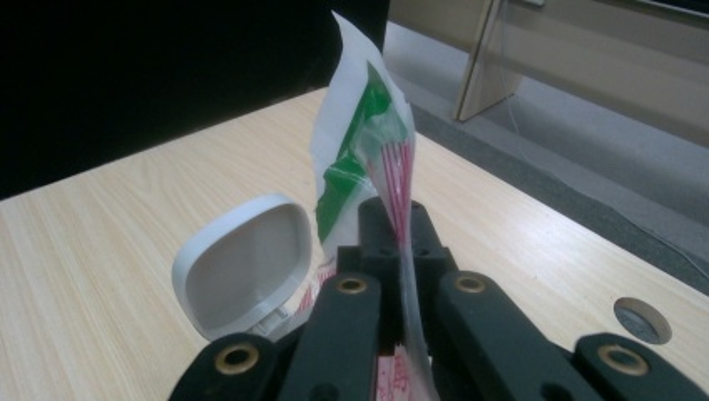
distance camera pixel (261, 323)
Roughly is fine. Say it as you would aloud.
Twenty-one centimetres.
Please identify which of pixel (427, 299) and pixel (596, 228) is nearest the camera.
Pixel (427, 299).
Work out how far pixel (497, 333) is from the camera's viewpoint. Roughly is fine. Say it as you would aloud.
Six centimetres.
